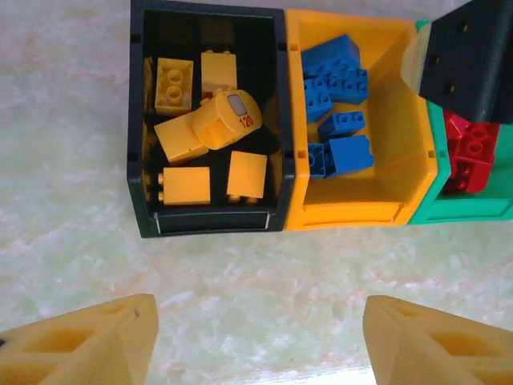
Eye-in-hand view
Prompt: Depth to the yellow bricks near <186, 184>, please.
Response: 265mm.

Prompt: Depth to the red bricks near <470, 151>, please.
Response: 302mm.

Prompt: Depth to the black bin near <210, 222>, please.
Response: 260mm.

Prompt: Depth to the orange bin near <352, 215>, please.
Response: 282mm.

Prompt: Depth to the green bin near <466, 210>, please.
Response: 304mm.

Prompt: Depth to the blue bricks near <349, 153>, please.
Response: 295mm.

